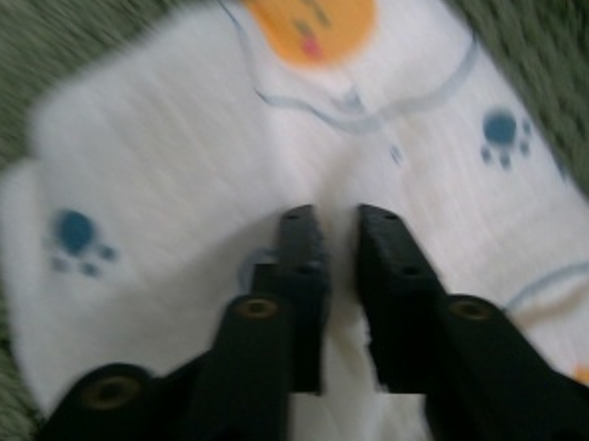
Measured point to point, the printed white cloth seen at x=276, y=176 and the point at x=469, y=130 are 0.06 meters apart.
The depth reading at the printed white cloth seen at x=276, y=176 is 0.10 meters.
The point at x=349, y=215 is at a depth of 0.10 meters.
